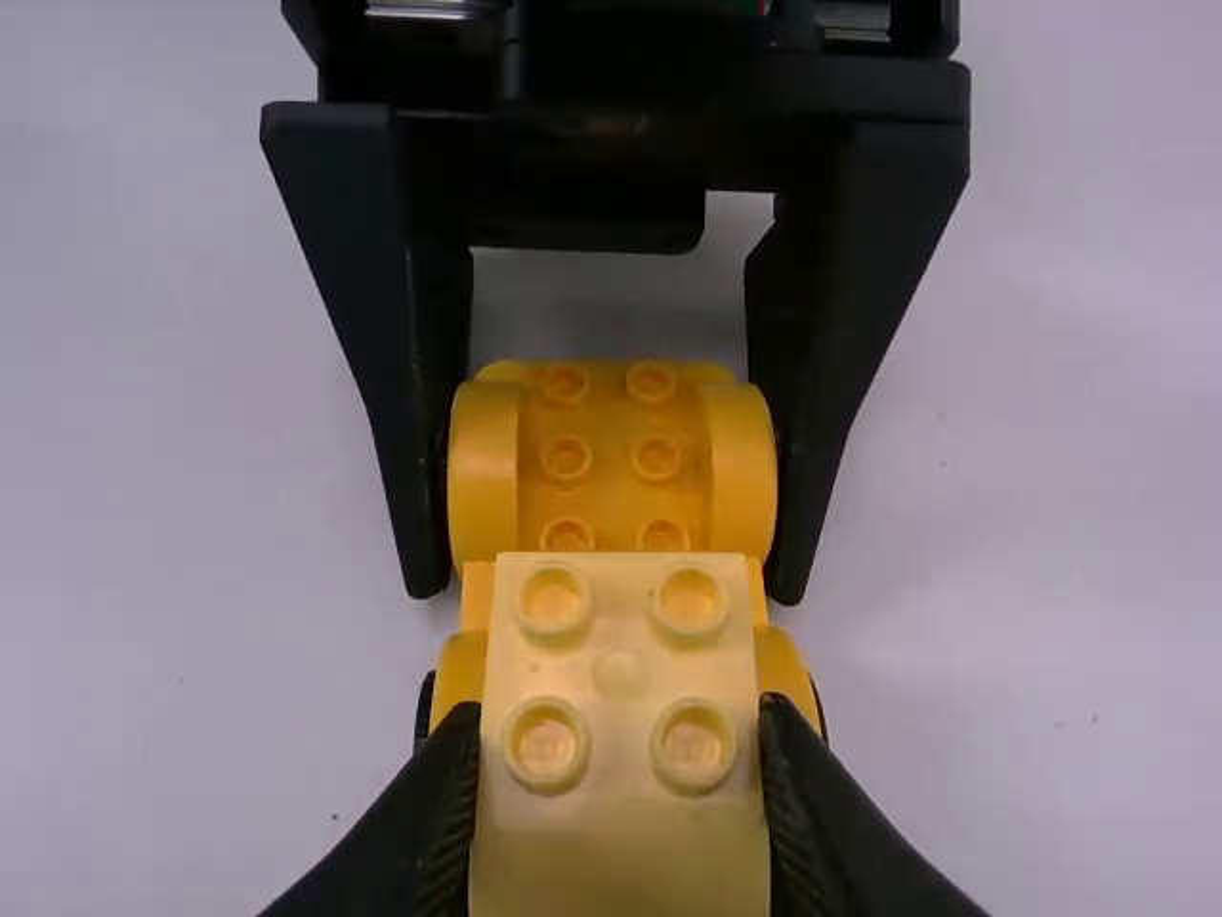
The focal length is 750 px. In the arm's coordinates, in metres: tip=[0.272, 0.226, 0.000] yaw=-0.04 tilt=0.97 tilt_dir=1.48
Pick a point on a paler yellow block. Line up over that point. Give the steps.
Paler yellow block: at (621, 801)
Going straight down, the gripper lands at: (618, 741)
Gap right in the picture: about -0.001 m
Gap up in the picture: about -0.008 m
Picture right, in the arm's axes = (cos(yaw), sin(yaw)) = (cos(-0.04), sin(-0.04)) = (0.999, -0.040)
Picture up, in the arm's axes = (-sin(yaw), cos(yaw)) = (0.040, 0.999)
Move = gap right * picture right + gap up * picture up = -0.001 * (0.999, -0.040) + (-0.008) * (0.040, 0.999) = (-0.001, -0.008) m
New position = tip + move = (0.272, 0.226) + (-0.001, -0.008) = (0.271, 0.218) m
Distance to move = sqrt((-0.001)^2 + (-0.008)^2) = 0.008 m
Lined up before moving (within 0.02 m)? 0.008 < 0.02, so yes
